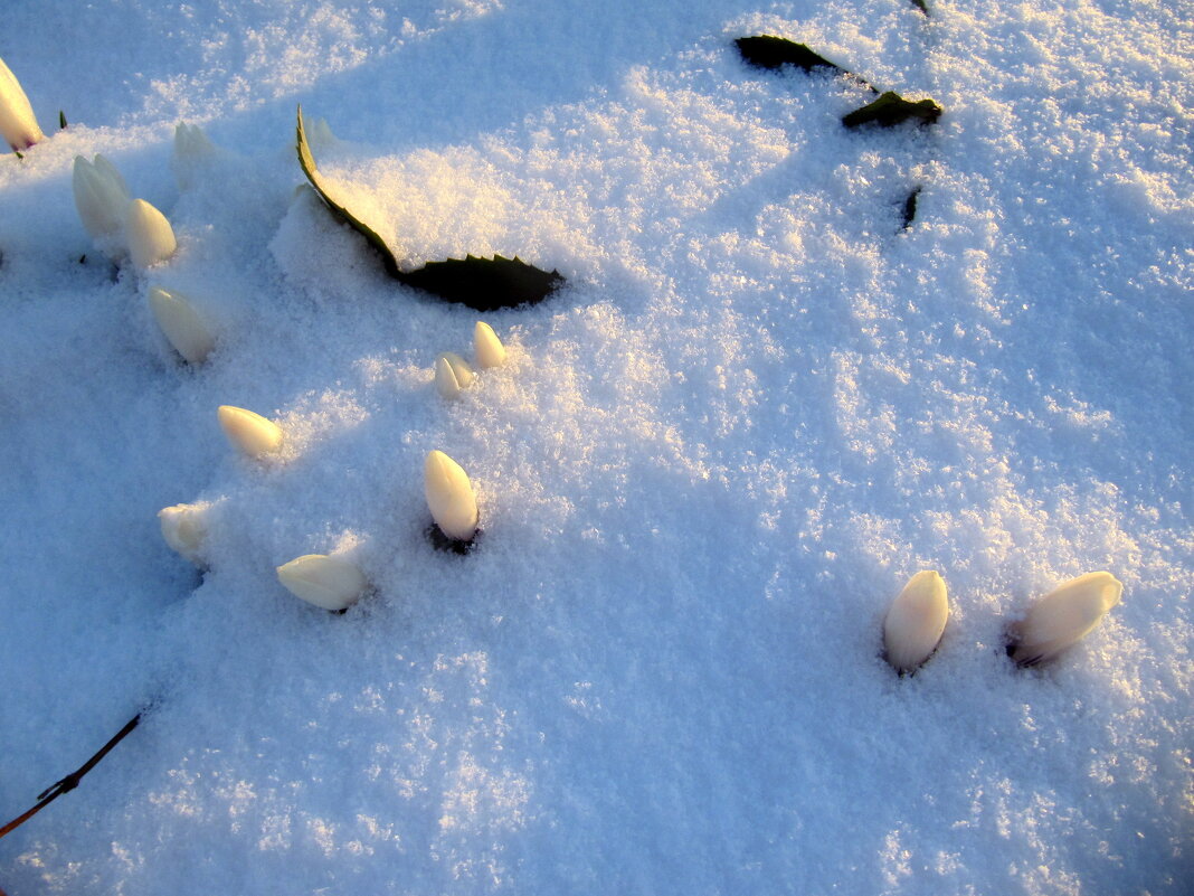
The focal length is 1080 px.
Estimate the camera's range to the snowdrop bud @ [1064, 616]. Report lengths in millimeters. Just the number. 244
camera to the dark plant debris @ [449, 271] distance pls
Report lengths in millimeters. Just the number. 299
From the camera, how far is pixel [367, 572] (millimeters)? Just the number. 269
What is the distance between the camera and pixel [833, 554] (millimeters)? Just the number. 265
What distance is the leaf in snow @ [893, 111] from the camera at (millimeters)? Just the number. 322
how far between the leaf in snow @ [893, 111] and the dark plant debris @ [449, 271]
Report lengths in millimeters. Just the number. 141
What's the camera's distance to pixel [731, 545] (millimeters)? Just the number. 268
